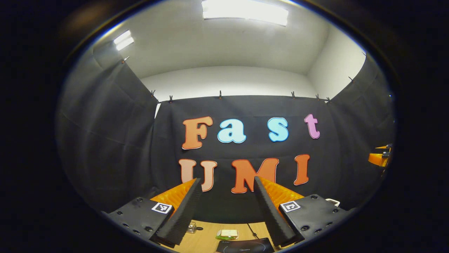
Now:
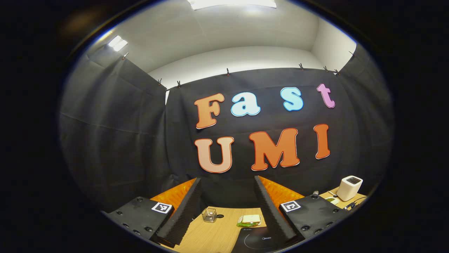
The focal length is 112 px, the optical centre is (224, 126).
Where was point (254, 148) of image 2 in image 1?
[235, 174]
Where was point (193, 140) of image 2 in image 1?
[177, 159]
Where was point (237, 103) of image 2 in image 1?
[224, 129]
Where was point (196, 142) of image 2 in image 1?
[180, 161]
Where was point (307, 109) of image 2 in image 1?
[291, 140]
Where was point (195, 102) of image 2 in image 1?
[184, 122]
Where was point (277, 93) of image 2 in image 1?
[264, 123]
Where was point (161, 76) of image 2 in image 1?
[155, 86]
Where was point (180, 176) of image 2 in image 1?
[160, 191]
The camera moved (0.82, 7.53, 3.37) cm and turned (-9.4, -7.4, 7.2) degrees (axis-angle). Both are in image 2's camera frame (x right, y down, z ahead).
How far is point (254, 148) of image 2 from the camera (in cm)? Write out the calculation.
Match in image 1: (235, 174)
Lens distortion: too large to triangulate
Depth by eye ~ 76.5 cm
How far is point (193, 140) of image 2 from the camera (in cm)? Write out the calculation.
Match in image 1: (177, 159)
Lens distortion: too large to triangulate
Depth by eye ~ 91.8 cm
